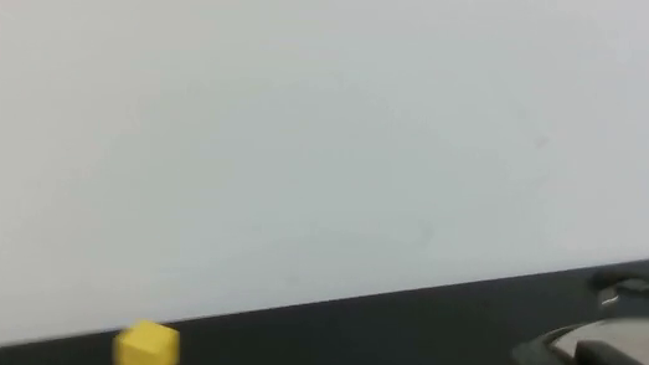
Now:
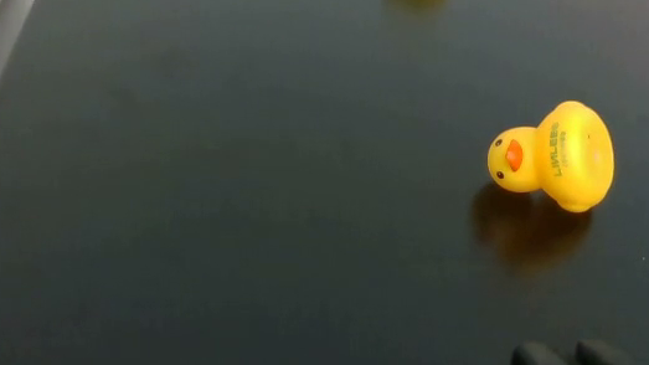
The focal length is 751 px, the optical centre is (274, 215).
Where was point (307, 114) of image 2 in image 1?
out of view
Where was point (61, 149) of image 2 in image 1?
out of view
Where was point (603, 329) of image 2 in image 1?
out of view
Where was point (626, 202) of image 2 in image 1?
out of view
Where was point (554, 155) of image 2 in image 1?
out of view
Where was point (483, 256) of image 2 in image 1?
out of view
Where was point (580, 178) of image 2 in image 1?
out of view
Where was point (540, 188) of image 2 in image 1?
out of view
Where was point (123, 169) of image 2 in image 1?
out of view
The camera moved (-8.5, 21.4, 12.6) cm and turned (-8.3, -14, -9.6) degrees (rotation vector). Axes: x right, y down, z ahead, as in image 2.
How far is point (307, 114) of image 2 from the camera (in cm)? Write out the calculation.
Match in image 1: out of view, so can't triangulate
Estimated depth ~ 37.2 cm
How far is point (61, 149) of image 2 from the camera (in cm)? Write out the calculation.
Match in image 1: out of view, so can't triangulate
Estimated depth ~ 32.9 cm
